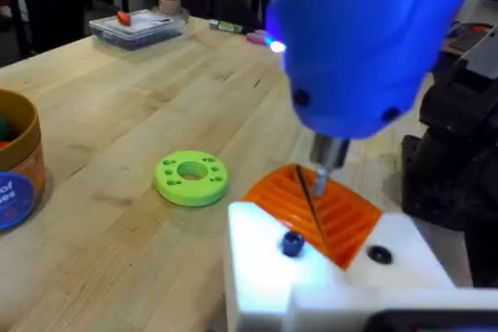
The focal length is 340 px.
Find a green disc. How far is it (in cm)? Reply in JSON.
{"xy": [191, 175], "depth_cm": 43.5}
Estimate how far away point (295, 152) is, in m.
0.510
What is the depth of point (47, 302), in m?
0.288
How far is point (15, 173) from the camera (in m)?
0.308
